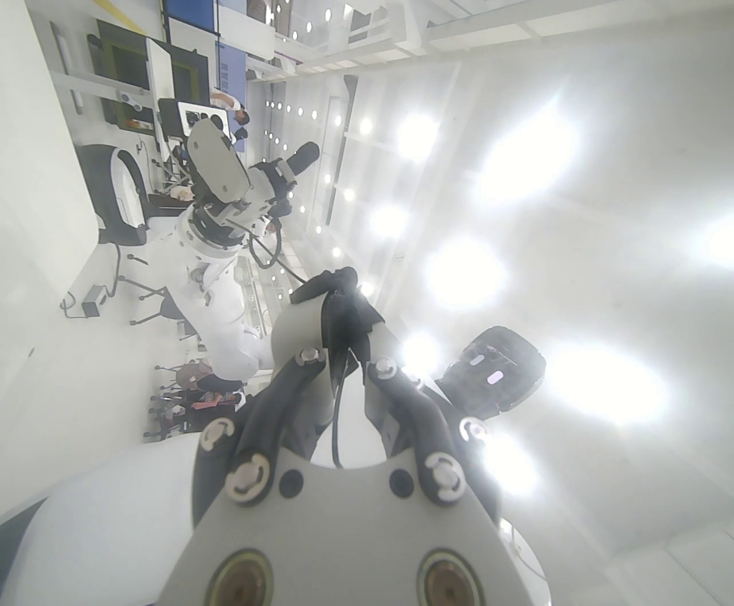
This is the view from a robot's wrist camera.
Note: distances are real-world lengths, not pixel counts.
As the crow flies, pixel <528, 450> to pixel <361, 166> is 5.46 metres.
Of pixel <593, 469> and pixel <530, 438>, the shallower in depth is pixel <593, 469>.
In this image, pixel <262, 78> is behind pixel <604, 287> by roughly 3.51 metres.
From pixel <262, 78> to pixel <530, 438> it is 8.80 metres.
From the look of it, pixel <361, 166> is 5.26 metres from the camera.
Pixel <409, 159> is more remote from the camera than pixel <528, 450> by 1.20 metres.
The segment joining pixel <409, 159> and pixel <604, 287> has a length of 3.32 metres.
